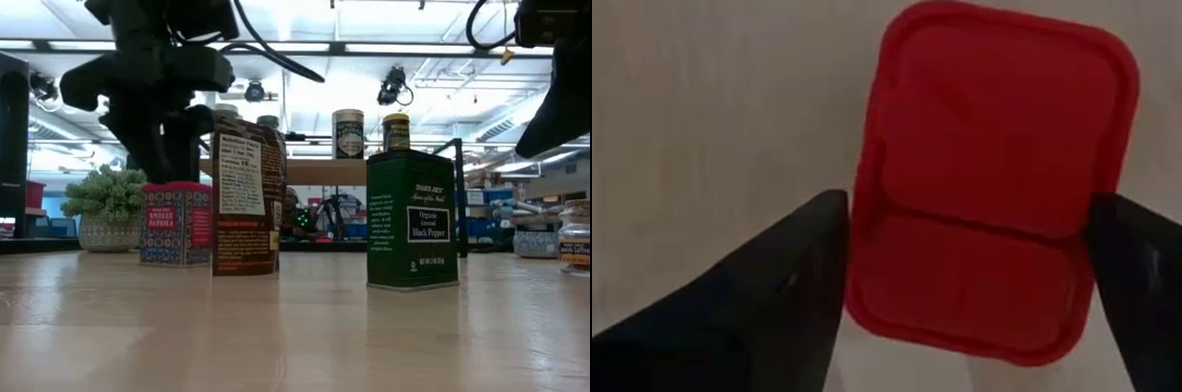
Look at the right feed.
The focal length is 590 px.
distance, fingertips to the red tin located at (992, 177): 0.9 cm.
